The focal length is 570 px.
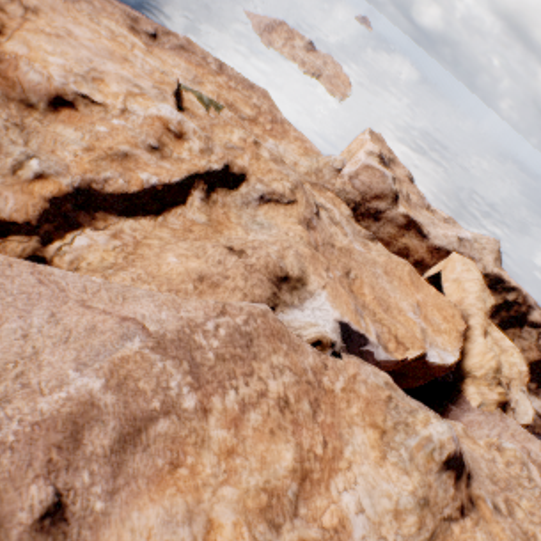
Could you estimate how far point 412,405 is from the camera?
98.3 feet

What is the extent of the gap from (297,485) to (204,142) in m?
24.5

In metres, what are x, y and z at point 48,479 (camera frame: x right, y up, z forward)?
(-5.96, -5.74, 15.83)

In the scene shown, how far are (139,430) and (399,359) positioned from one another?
2187cm

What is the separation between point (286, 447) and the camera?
22668 mm

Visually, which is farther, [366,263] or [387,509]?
[366,263]

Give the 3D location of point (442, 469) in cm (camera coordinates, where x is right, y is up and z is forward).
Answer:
(837, -961, 2638)

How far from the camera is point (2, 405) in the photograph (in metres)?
17.0

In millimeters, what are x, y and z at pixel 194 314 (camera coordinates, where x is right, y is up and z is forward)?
(-3076, -1909, 24067)

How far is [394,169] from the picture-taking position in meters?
78.9

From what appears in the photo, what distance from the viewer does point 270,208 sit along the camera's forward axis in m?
40.3

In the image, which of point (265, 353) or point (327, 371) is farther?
point (327, 371)

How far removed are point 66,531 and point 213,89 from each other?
163 ft

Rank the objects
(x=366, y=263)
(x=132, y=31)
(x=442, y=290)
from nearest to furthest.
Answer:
(x=366, y=263) → (x=132, y=31) → (x=442, y=290)

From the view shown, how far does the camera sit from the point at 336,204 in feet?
195

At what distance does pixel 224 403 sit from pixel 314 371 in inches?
250

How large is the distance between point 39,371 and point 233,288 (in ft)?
39.5

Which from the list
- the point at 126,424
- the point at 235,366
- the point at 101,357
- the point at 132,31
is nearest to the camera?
the point at 126,424

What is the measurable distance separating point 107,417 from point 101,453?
1150 mm

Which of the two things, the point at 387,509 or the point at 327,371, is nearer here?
the point at 387,509

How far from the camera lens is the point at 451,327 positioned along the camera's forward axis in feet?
155

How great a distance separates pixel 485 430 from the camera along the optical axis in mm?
45319

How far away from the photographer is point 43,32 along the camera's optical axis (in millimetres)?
37623
